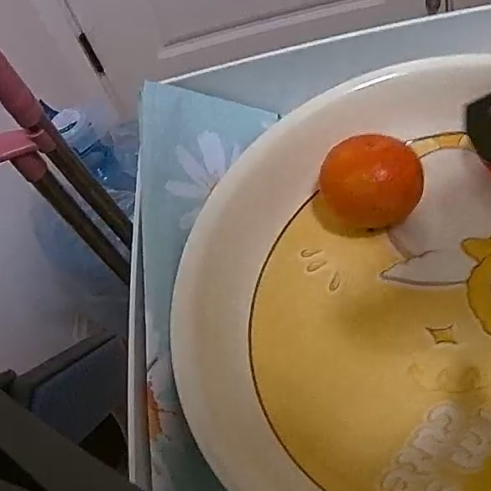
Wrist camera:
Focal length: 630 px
The true width of the orange fruit @ (369, 182) is 3.9cm.
